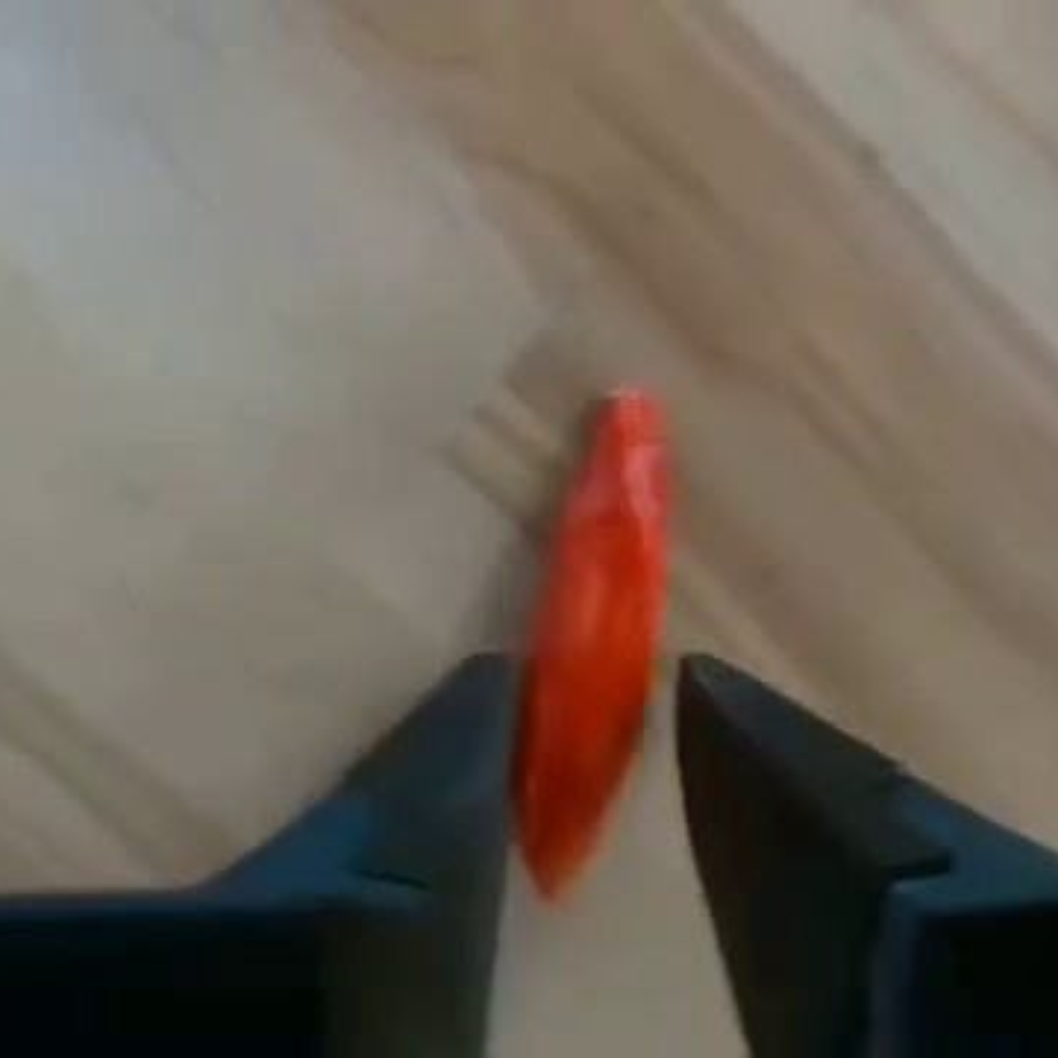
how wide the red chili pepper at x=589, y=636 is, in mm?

14 millimetres.

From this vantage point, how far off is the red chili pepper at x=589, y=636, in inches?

4.0 inches.

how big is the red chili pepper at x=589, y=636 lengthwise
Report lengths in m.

0.056 metres.

